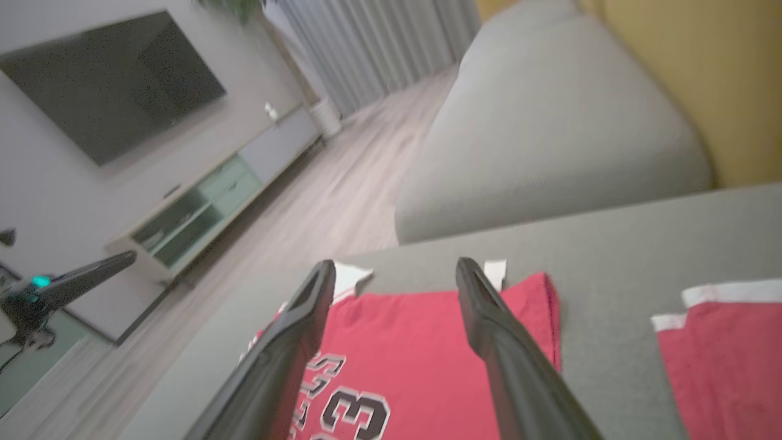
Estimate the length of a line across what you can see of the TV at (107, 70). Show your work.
Physical span ≈ 76.8 cm
Edge pixels: (85, 31), (147, 140)
Span in the image = sqrt((147 - 85)^2 + (140 - 31)^2) = 125 px
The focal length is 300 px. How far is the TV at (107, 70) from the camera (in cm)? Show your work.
Depth = focal length * physical span / span in the image = 300 * 76.8 / 125 = 184.3 cm
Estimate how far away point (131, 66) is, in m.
2.029
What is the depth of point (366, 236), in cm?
137.6
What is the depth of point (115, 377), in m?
1.605
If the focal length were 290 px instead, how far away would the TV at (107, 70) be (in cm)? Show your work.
Depth = focal length * physical span / span in the image = 290 * 76.8 / 125 = 178.2 cm
